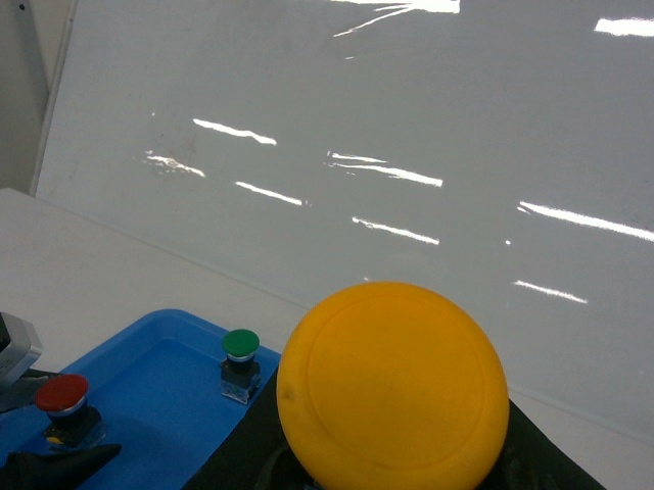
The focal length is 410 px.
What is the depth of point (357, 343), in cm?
6.6
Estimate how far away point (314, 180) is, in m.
0.62
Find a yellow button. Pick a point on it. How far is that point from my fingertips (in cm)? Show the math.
Where the fingertips would meet: at (370, 342), depth ≈ 10.1 cm
Yellow button: at (393, 383), depth ≈ 6.3 cm
Forward = object depth - fingertip depth = 6.3 - 10.1 = -3.8 cm
Right of the fingertips ≈ 0.0 cm
Down from the fingertips ≈ -0.2 cm
Total distance = sqrt(forward^2 + right^2 + down^2) = sqrt((-3.8)^2 + 0.0^2 + (-0.2)^2) = 3.8 cm
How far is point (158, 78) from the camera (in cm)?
73.2
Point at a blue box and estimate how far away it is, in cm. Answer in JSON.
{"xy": [154, 357], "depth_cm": 48.1}
